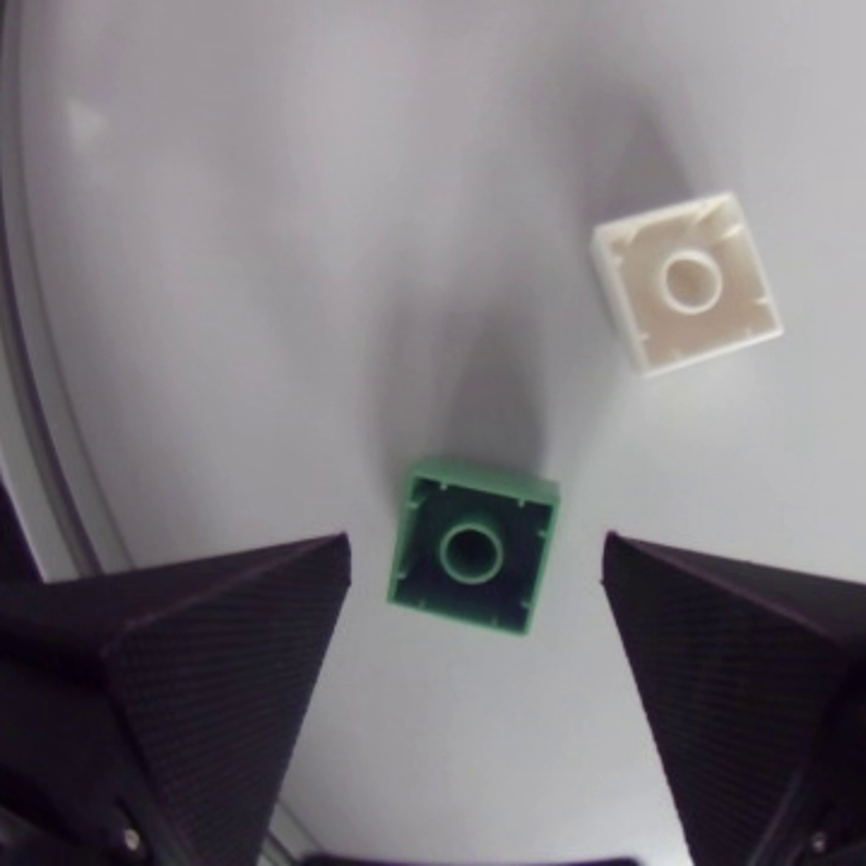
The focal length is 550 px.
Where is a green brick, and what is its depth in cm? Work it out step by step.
Location: (475, 525)
Edges: (400, 527), (545, 560)
Span in pixels = √((545 − 400)² + (560 − 527)²) = 149 px
Physical span ≈ 3.2 cm
Distance = focal length × physical span ÷ span in pixels = 550 × 3.2 ÷ 149 = 11.8 cm
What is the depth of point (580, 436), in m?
0.129
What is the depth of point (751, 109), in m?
0.118
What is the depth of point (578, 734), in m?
0.132
